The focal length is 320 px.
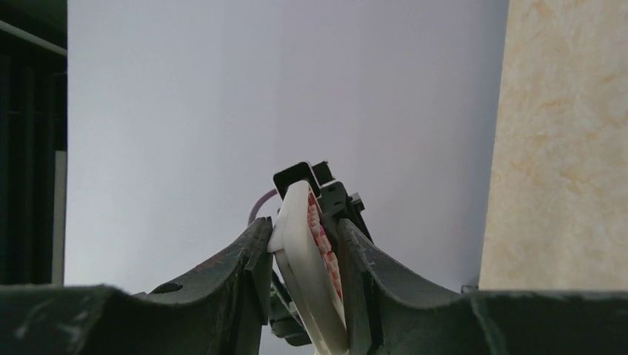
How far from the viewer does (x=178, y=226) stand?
730mm

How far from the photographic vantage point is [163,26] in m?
0.70

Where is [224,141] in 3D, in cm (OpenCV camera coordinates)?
(-19.9, -8.5, 71.3)

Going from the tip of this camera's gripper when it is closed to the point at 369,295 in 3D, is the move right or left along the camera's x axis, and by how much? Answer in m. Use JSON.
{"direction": "right", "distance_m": 0.017}

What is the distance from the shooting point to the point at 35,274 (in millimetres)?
2005

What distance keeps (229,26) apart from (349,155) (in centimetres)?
38.5

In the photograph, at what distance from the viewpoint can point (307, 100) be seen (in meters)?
0.70

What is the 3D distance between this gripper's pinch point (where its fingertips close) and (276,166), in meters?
0.57

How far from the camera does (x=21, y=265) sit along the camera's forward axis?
1903mm

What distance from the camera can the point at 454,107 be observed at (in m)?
0.70

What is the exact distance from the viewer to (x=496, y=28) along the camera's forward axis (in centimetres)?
68.3

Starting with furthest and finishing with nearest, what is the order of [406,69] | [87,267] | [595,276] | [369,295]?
[87,267], [406,69], [595,276], [369,295]

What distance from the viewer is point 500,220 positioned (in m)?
0.60

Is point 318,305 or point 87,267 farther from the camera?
point 87,267

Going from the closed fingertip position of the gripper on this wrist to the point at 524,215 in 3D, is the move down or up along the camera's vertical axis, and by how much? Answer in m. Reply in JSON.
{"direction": "down", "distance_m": 0.040}

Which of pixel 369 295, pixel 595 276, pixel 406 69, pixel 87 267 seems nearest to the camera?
pixel 369 295

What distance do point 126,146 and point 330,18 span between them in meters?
0.54

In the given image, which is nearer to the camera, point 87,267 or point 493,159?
point 493,159

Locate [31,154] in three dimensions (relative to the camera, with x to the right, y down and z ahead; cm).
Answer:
(-171.5, -15.1, 191.9)

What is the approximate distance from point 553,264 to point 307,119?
1.667 ft

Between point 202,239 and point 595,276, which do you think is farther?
point 202,239

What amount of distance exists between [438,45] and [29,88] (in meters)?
2.35

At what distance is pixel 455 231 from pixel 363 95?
36.7 centimetres

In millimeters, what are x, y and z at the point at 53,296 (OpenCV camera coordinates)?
(-27, 12, 33)

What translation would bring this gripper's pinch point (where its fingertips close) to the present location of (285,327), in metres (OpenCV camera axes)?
(-0.026, 0.132, 0.180)

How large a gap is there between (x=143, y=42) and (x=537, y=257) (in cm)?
86.9

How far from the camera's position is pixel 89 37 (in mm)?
703
